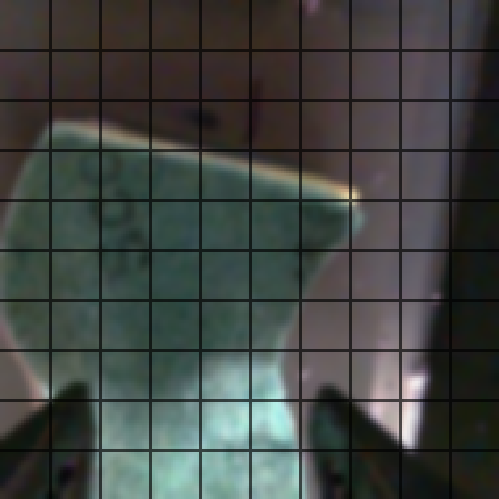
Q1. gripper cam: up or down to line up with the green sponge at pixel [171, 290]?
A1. up

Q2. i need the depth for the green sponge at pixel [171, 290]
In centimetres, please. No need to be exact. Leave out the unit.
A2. 10

